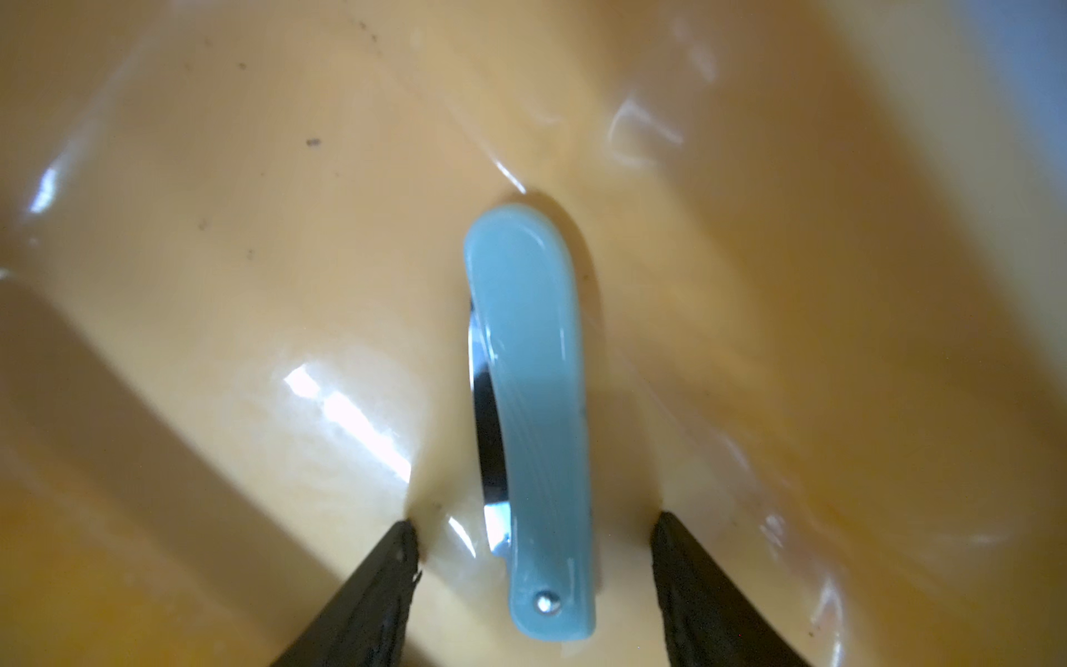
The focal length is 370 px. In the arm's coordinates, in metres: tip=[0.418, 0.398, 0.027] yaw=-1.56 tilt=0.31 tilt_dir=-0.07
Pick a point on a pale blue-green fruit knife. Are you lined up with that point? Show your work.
Pale blue-green fruit knife: at (524, 337)
Where the gripper would land: (530, 541)
Offset right in the image ~ -0.001 m
Offset up in the image ~ 0.050 m
Image right, in the arm's axes = (cos(yaw), sin(yaw)) = (cos(-1.56), sin(-1.56)) = (0.011, -1.000)
Image up, in the arm's axes = (-sin(yaw), cos(yaw)) = (1.000, 0.011)
Move = offset right * image right + offset up * image up = -0.001 * (0.011, -1.000) + 0.050 * (1.000, 0.011) = (0.050, 0.002) m
Target = tip + move = (0.418, 0.398) + (0.050, 0.002) = (0.468, 0.400) m
Distance to move = sqrt(0.050**2 + 0.002**2) = 0.050 m
Lined up (within 0.02 m)? 0.050 >= 0.02, so no
